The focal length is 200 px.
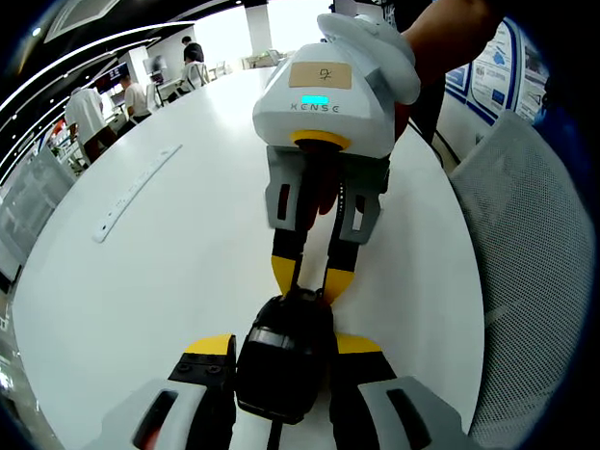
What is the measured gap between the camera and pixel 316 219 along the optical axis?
0.234 meters

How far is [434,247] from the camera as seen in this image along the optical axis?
0.203 meters

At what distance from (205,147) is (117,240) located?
0.251 meters

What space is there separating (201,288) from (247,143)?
0.943 ft

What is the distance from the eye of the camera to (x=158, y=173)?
331 mm

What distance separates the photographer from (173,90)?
279.9 cm

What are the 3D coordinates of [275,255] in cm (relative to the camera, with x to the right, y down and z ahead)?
(-2.0, 2.5, 16.5)

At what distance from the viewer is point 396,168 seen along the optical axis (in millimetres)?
299

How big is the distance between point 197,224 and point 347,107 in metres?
0.229

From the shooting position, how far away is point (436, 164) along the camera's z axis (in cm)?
31.4

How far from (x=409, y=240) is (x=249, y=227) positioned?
0.606 ft

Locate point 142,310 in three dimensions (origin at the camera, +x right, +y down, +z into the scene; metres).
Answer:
(-0.174, 0.093, 0.162)

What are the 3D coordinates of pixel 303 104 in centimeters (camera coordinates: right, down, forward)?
(0.2, -4.9, 7.3)

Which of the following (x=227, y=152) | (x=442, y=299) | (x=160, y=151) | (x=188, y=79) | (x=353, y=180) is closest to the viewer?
(x=353, y=180)

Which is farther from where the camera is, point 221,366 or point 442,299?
point 442,299

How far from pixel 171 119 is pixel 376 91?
78.4cm

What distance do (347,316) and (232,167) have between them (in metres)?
0.275

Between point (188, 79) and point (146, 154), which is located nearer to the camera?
point (146, 154)

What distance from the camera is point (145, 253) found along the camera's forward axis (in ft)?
0.692

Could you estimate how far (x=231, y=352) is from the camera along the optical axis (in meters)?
0.083

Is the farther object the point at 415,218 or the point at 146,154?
the point at 146,154

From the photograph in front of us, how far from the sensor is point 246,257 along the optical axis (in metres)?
0.206

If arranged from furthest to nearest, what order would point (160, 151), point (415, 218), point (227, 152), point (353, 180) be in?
1. point (160, 151)
2. point (227, 152)
3. point (415, 218)
4. point (353, 180)
